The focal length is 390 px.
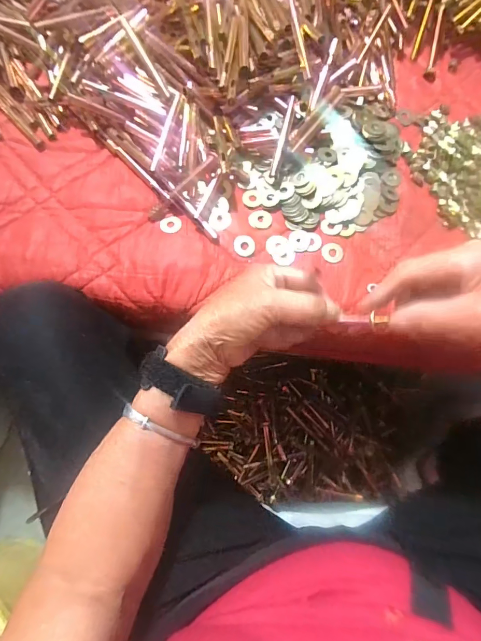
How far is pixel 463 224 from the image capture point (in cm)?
41.2

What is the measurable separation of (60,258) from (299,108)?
29.1 centimetres

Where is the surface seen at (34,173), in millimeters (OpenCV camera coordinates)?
(-220, -157, 417)

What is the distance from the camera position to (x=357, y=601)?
0.28m

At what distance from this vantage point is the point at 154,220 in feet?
1.33

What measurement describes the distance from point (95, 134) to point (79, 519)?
37.5 cm

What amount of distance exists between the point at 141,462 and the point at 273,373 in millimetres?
415

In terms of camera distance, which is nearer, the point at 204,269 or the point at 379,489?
the point at 204,269

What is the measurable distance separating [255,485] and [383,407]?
1.009ft

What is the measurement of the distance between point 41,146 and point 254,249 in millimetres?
257

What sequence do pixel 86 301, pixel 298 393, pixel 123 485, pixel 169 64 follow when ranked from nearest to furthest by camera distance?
pixel 123 485
pixel 86 301
pixel 169 64
pixel 298 393

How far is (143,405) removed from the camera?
296 millimetres

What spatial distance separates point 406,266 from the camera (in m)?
0.28

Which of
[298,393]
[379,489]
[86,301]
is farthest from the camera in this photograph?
[379,489]

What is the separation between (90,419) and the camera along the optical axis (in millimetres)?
354

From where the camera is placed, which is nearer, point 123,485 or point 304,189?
point 123,485

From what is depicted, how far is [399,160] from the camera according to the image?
1.428 feet

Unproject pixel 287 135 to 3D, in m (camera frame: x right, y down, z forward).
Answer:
(0.049, -0.190, 0.401)

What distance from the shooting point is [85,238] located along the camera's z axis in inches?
15.60

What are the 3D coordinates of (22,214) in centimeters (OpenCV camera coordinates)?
(-22.6, -10.9, 40.2)

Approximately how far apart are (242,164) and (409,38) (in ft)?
0.88

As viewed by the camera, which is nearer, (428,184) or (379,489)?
(428,184)

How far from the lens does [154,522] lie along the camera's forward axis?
0.30m
